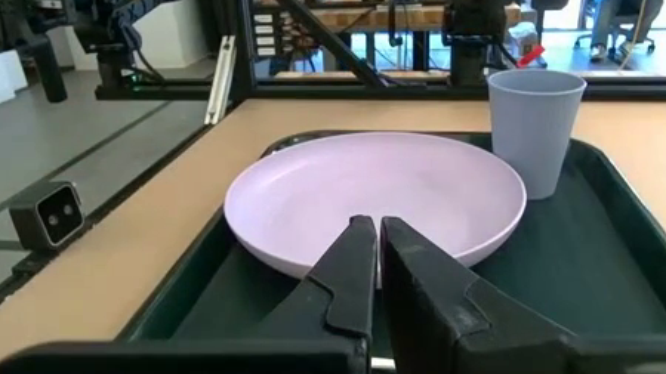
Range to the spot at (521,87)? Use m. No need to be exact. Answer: The camera is 0.46 m from the spot at (521,87).
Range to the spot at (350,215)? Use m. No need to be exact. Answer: The camera is 0.43 m from the spot at (350,215).
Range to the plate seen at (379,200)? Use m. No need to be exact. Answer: The camera is 0.44 m from the plate seen at (379,200).
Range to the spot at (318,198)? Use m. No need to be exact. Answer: The camera is 0.45 m from the spot at (318,198).
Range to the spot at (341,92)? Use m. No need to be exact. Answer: The camera is 0.77 m from the spot at (341,92).
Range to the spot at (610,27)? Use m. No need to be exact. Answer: The camera is 4.30 m from the spot at (610,27).
